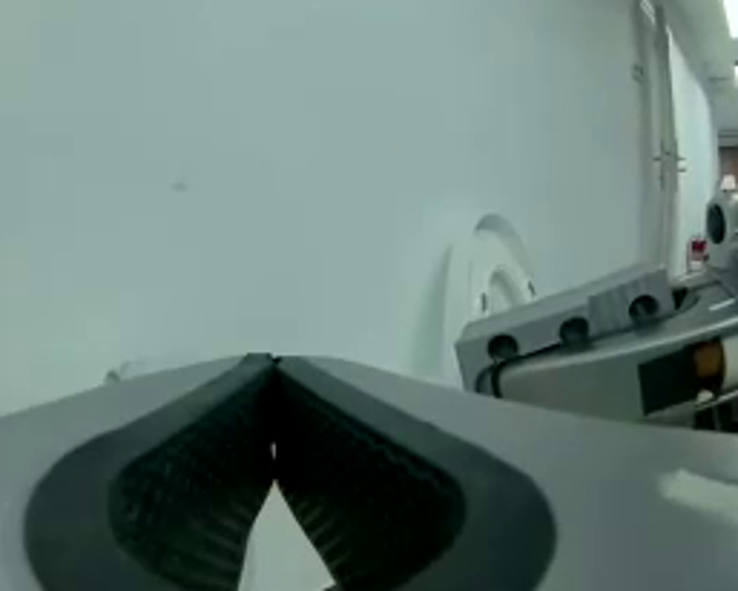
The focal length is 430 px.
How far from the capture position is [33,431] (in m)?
0.070

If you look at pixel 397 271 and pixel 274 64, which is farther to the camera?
pixel 397 271

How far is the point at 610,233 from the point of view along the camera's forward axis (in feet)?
6.508

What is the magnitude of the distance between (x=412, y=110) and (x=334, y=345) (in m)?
0.514

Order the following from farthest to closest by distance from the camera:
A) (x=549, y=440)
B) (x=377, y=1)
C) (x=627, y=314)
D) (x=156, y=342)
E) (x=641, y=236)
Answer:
(x=641, y=236)
(x=377, y=1)
(x=156, y=342)
(x=627, y=314)
(x=549, y=440)

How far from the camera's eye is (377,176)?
2.777 ft

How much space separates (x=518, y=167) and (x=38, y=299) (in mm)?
1222

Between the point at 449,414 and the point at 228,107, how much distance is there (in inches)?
24.78

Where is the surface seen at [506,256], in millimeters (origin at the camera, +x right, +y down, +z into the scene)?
(333, -84, 1071)

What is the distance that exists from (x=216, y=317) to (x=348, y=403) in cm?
62.2

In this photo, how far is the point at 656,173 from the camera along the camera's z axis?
2.575m

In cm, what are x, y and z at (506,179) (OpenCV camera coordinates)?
(39.6, -30.8, 120.3)

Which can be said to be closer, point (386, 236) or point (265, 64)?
point (265, 64)

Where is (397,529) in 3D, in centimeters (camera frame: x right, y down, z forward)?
(0.7, 4.6, 8.7)

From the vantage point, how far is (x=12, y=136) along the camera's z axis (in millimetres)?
396

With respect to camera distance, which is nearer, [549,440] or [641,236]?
[549,440]

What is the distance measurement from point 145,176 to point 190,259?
0.146m

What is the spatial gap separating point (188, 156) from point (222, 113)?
0.295ft

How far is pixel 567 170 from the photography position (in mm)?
1508

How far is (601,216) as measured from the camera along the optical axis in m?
1.853

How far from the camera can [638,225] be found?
2391 millimetres

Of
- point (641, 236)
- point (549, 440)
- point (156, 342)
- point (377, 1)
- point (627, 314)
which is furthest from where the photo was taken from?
point (641, 236)

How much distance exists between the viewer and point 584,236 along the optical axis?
172.6 cm
